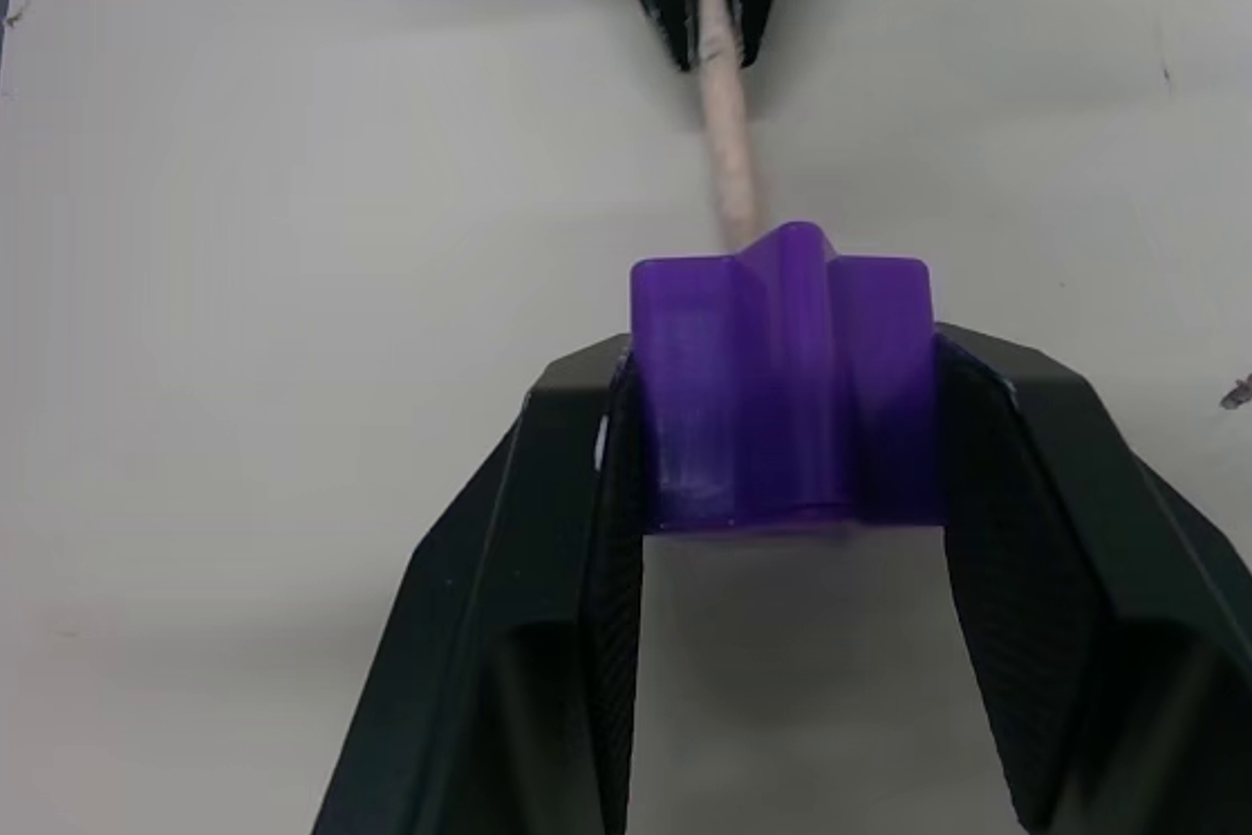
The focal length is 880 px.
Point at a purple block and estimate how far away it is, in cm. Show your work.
Location: (785, 359)
Opposite edges: (776, 230), (794, 525)
Span in pixels = √((794 − 776)² + (525 − 230)²) = 296 px
Real span ≈ 2.7 cm
Depth = focal length × real span / span in pixels = 880 × 2.7 / 296 = 8.0 cm
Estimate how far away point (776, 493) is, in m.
0.079
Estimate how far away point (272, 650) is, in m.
0.100
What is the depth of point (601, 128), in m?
0.122
